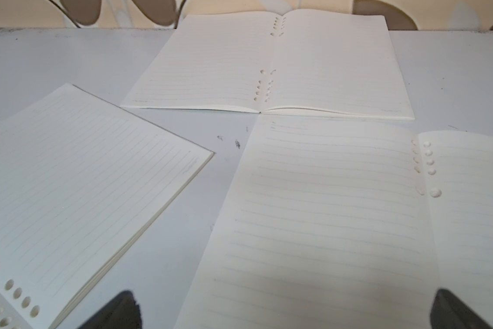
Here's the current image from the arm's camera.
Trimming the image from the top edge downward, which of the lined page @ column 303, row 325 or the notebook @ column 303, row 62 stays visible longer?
the lined page

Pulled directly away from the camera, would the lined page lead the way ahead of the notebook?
no

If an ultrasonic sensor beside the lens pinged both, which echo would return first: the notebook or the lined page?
the lined page

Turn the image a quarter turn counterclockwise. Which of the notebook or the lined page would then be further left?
the notebook

